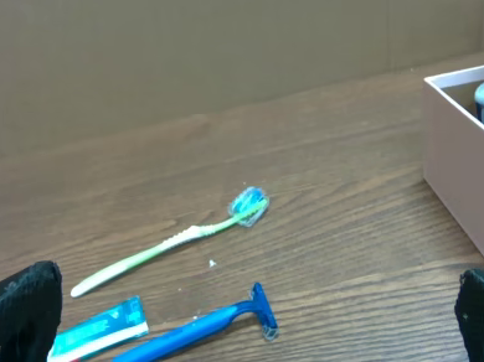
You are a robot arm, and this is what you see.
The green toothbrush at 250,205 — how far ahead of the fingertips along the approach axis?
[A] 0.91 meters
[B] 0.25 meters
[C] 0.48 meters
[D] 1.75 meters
B
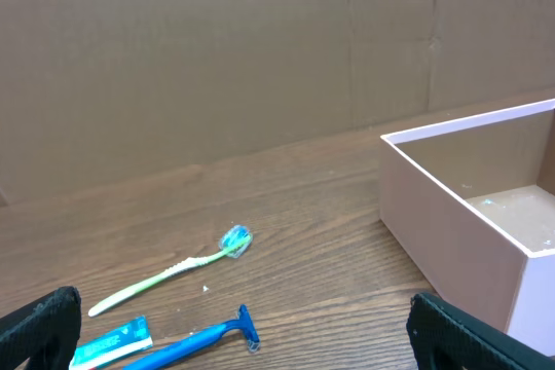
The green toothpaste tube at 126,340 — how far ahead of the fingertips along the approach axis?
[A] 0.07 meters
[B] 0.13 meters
B
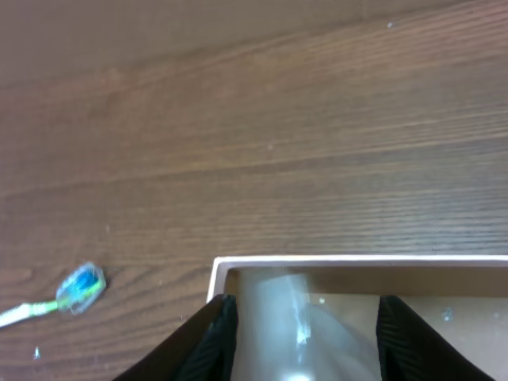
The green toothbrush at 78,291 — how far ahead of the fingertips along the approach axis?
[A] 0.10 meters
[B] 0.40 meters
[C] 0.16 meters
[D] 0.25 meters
C
